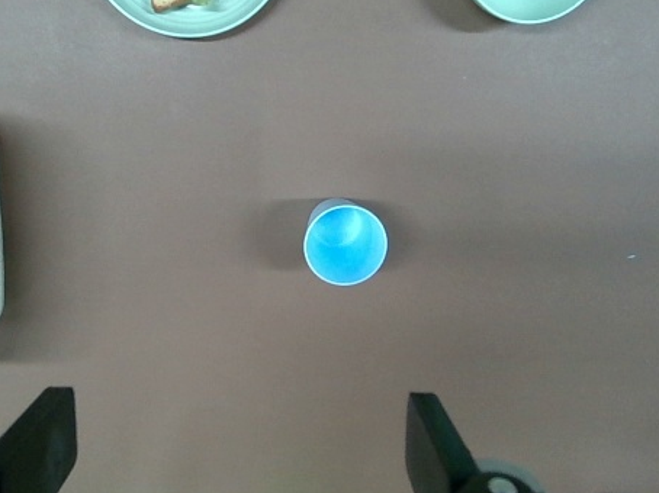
<question>Need depth of the blue cup near [346, 237] from the camera. Reply in plain English.</question>
<answer>The camera is 23.1in from the blue cup near [346, 237].</answer>
<question>Work out how far left or right the blue cup near [346, 237] is from the claw. Reply in plain English.</question>
<answer>Roughly 3.2in right.</answer>
